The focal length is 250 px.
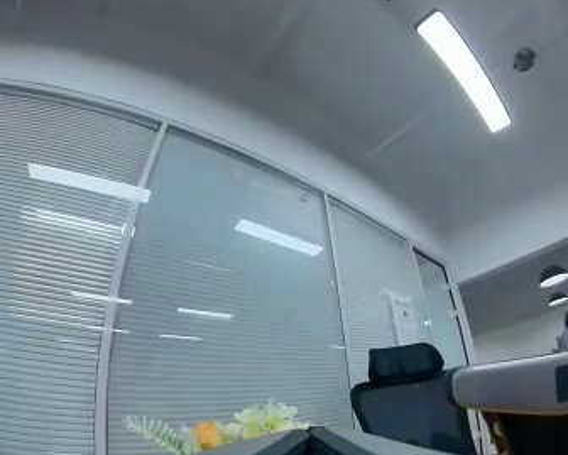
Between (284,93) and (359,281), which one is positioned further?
(284,93)

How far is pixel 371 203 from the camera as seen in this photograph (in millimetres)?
2128

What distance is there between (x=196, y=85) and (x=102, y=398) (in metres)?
1.795

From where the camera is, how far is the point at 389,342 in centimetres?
137.7

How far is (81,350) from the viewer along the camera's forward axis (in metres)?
0.611

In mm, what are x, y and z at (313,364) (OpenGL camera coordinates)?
(130, -604, -1013)

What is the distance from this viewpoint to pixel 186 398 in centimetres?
68.6

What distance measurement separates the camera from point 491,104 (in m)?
1.568

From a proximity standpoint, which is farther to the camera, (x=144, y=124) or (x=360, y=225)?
(x=360, y=225)

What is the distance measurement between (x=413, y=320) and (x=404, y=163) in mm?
1948

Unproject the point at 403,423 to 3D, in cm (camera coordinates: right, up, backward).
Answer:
(44.5, -70.1, -69.2)

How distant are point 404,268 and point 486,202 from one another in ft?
5.712

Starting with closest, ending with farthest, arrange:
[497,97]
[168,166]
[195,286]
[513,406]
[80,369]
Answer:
1. [513,406]
2. [80,369]
3. [195,286]
4. [168,166]
5. [497,97]

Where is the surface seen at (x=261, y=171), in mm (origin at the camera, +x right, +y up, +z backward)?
(-133, 330, -1537)

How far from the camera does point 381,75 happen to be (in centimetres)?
224.3

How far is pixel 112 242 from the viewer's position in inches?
33.77

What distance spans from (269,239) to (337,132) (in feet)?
5.474

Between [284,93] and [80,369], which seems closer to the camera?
[80,369]

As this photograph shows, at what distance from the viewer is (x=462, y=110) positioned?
7.698 feet

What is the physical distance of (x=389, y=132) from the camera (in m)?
2.667

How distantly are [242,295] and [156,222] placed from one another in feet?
1.509

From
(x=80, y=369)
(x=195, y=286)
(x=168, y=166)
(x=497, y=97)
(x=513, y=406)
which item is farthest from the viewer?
(x=497, y=97)

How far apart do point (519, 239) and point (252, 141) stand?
2833mm
